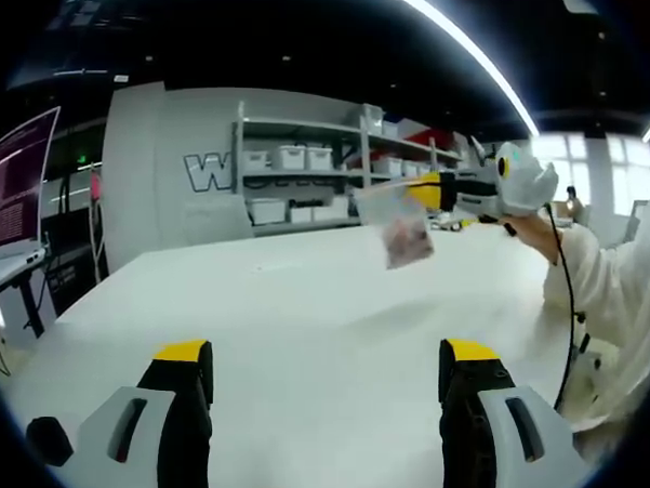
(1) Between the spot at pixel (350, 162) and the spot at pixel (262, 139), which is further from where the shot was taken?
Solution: The spot at pixel (350, 162)
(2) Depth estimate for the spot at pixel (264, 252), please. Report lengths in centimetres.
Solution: 77.9 cm
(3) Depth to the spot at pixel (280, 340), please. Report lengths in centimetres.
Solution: 25.5 cm
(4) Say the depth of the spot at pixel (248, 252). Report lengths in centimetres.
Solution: 79.3 cm
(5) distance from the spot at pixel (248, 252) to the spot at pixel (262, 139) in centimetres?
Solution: 240.0 cm
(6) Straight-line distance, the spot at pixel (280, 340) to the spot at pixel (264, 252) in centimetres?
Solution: 55.4 cm
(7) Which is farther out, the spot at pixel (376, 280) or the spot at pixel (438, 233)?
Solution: The spot at pixel (438, 233)
